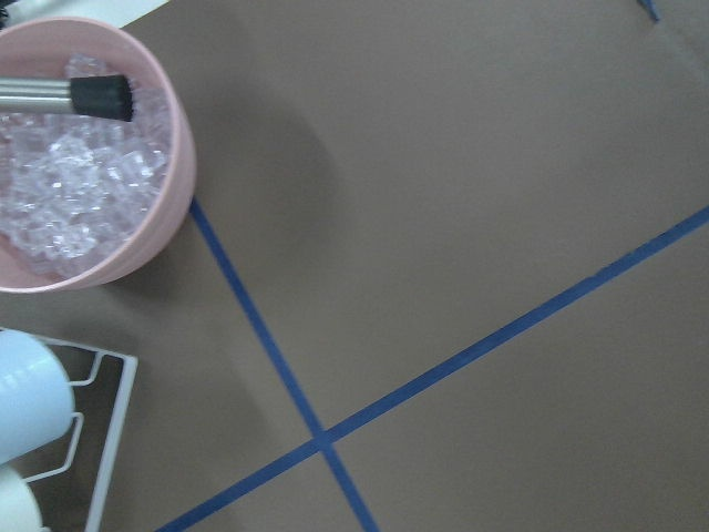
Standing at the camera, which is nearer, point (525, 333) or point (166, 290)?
point (525, 333)

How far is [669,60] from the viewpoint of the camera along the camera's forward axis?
39.9 cm

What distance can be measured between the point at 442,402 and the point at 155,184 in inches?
10.22

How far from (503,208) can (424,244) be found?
65mm

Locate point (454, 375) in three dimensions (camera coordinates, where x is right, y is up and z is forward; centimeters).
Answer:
(7.2, -7.7, 37.3)

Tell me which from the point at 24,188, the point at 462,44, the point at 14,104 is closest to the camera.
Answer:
the point at 14,104

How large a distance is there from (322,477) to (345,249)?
0.552ft

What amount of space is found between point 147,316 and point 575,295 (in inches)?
12.90

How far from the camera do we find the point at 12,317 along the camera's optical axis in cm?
42.6

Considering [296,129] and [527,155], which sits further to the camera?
[296,129]

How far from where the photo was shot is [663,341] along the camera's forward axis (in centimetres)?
36.0

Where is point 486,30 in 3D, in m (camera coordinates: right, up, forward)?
(0.108, 0.196, 0.423)

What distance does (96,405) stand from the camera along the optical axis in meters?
0.401

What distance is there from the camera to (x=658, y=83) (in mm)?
396

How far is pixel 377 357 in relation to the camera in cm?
38.3

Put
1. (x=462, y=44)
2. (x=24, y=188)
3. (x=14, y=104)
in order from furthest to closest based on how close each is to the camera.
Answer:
(x=462, y=44) > (x=24, y=188) > (x=14, y=104)

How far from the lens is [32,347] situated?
0.300m

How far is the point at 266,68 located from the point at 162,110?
113 mm

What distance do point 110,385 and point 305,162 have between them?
23.3 centimetres

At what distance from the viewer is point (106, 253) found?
1.204 ft

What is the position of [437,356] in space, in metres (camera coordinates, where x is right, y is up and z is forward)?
(0.060, -0.064, 0.378)

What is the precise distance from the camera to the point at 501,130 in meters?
0.405
